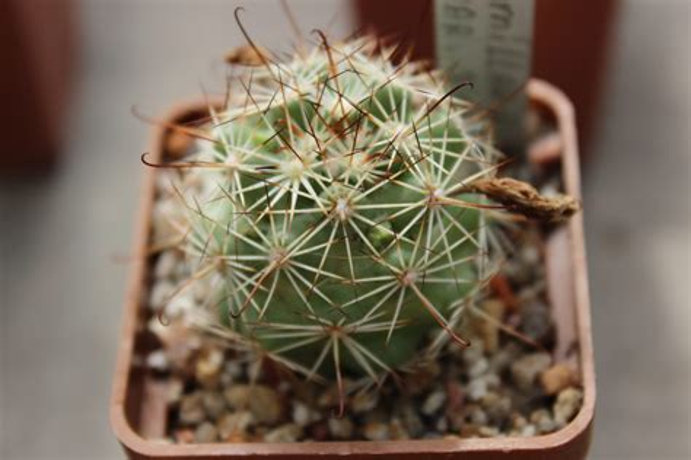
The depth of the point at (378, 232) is 169 millimeters.
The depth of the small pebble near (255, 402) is 192 millimeters.
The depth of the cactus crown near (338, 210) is 166 millimeters.
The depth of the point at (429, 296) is 174 millimeters.
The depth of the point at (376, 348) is 180 millimeters.
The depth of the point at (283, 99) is 174 millimeters.
